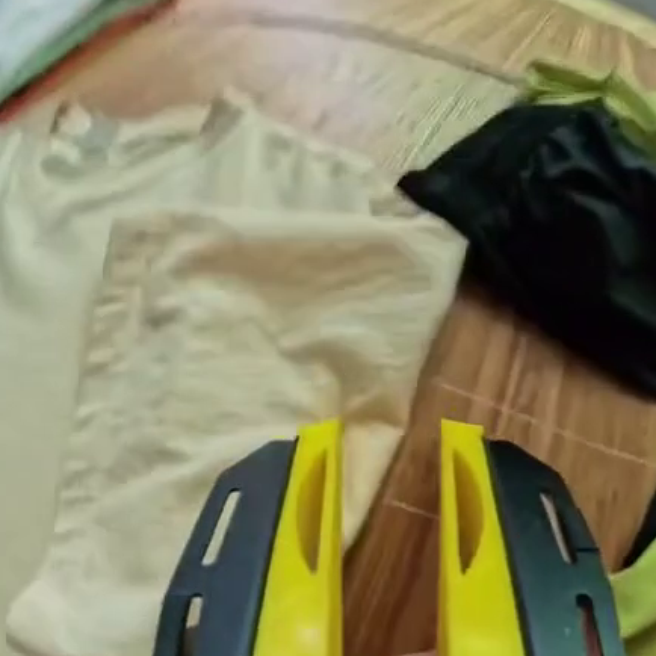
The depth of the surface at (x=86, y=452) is 17 centimeters.
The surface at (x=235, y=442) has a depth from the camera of 17 centimeters.
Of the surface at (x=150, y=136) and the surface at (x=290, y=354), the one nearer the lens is the surface at (x=290, y=354).
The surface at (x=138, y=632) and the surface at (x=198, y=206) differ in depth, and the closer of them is the surface at (x=138, y=632).
